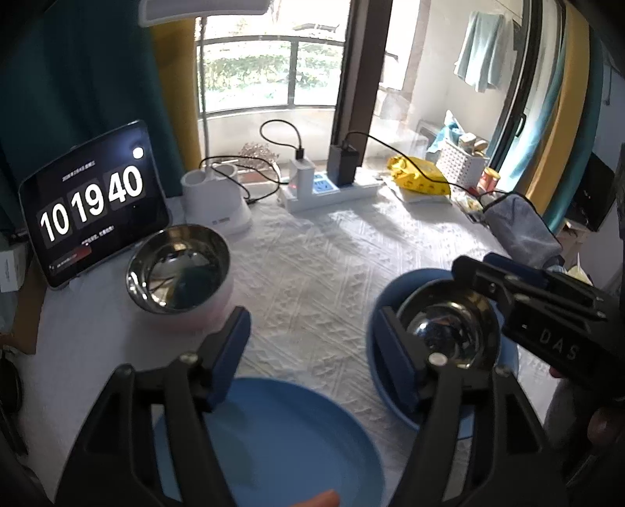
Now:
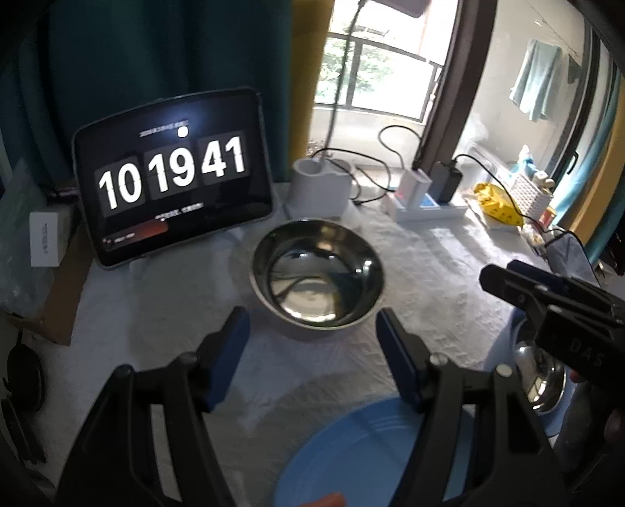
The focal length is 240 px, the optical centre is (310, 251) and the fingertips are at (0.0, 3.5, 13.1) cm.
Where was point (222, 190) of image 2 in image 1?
[132, 211]
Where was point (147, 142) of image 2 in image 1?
[68, 184]
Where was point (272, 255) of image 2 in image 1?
[149, 263]
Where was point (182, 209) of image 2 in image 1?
[99, 233]
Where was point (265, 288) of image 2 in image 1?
[141, 291]
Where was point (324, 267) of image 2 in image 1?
[189, 264]
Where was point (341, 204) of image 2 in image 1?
[231, 205]
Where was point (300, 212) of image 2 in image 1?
[194, 219]
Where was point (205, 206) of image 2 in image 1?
[116, 228]
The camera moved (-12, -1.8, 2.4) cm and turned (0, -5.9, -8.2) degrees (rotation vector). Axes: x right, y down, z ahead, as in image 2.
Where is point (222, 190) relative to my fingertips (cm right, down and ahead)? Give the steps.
In image 1: (132, 211)
Lens distortion: too large to triangulate
Depth by eye ≈ 27.0 cm
Right of the camera ≈ -10.6 cm
Down from the camera ≈ -7.4 cm
Offset = (right, down, depth) − fingertips = (-10.6, -7.4, 27.0) − (0.0, 3.5, 13.1) = (-10.6, -10.9, 13.9) cm
Between the fingers? no
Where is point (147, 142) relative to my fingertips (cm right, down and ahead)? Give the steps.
In image 1: (68, 184)
Lens distortion: too large to triangulate
Depth by eye ≈ 20.4 cm
Right of the camera ≈ -18.4 cm
Down from the camera ≈ -12.4 cm
Offset = (right, down, depth) − fingertips = (-18.4, -12.4, 20.4) − (0.0, 3.5, 13.1) = (-18.4, -15.9, 7.3) cm
Between the fingers? no
